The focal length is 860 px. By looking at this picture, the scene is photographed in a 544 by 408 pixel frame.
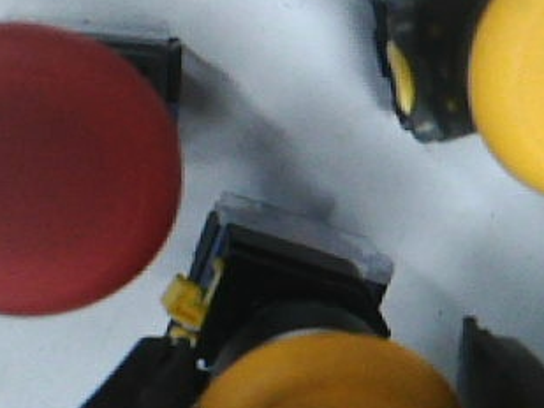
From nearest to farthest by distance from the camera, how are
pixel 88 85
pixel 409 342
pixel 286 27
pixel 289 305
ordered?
pixel 88 85
pixel 289 305
pixel 286 27
pixel 409 342

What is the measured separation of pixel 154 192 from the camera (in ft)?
0.362

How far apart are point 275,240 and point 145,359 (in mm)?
39

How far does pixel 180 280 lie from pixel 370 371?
2.19 inches

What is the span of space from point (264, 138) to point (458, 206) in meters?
0.048

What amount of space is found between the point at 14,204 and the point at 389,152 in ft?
0.334

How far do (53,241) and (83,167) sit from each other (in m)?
0.010

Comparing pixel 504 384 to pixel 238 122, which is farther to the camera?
pixel 238 122

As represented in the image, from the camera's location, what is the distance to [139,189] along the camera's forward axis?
11.0 cm

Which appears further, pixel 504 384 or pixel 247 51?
pixel 247 51

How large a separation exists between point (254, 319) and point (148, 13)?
0.072m

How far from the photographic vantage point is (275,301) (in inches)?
5.69

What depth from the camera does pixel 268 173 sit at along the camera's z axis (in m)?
0.190

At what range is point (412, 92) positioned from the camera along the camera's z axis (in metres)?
0.150

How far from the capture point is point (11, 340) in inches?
7.63

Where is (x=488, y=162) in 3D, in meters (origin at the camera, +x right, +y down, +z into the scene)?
(0.049, -0.009, 0.195)

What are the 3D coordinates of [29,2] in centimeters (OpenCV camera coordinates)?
(-4.8, -4.0, 17.5)

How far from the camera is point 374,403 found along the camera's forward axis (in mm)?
105

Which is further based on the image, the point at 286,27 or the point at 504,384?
the point at 286,27

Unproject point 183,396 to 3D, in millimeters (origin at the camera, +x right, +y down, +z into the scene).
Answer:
(-12, 26, 116)

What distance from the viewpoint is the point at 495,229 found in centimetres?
19.9

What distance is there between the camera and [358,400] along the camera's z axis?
0.104m

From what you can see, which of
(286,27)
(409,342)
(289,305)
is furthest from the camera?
(409,342)
